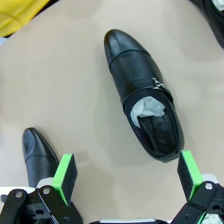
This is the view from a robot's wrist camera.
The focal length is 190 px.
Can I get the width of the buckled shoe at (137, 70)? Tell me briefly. Maybe 7.8 cm.
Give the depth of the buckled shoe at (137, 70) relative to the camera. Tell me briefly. About 32.6 cm.
